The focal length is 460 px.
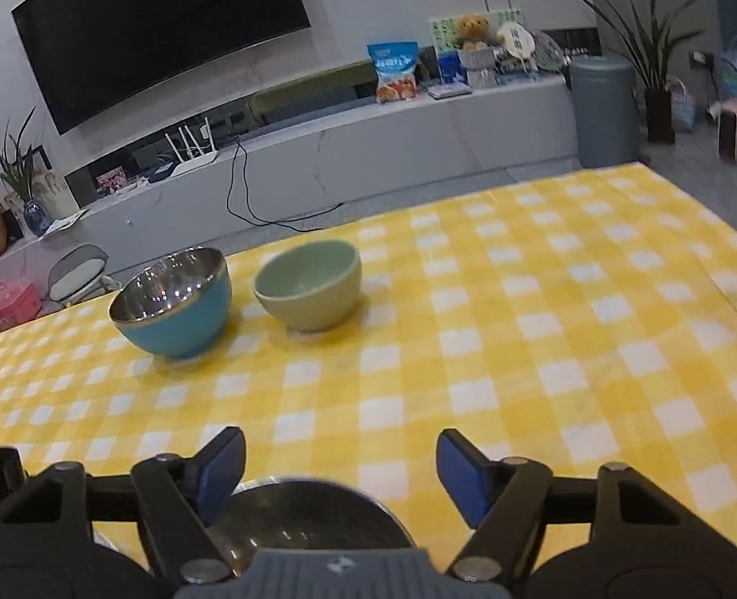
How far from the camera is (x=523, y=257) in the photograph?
1.348ft

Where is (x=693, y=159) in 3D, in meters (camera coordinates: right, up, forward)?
(1.206, 0.533, 1.358)

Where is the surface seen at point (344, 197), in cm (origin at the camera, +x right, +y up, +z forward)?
(-8.5, 37.7, 169.3)

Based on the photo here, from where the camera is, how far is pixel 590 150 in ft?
4.671

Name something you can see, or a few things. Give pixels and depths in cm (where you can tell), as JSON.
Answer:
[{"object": "steel bowl", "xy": [306, 513]}, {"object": "green bowl", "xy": [309, 287]}, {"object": "worktop", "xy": [535, 305], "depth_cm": 35.1}]

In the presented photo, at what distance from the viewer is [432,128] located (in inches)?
61.23

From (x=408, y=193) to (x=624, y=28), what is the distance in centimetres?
116.1

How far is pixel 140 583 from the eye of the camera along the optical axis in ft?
0.155

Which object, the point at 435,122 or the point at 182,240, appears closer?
the point at 435,122

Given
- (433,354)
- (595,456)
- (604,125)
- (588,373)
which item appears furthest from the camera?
(604,125)

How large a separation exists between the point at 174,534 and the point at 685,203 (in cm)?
54.5

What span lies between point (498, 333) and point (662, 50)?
179.0cm

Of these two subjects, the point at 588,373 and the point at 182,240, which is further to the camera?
the point at 182,240

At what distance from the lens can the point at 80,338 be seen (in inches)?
20.70

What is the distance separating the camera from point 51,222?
5.898 feet

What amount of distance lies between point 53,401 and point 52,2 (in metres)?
1.848

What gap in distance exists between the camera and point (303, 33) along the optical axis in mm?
1567

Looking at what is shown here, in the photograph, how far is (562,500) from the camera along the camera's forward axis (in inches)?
3.20
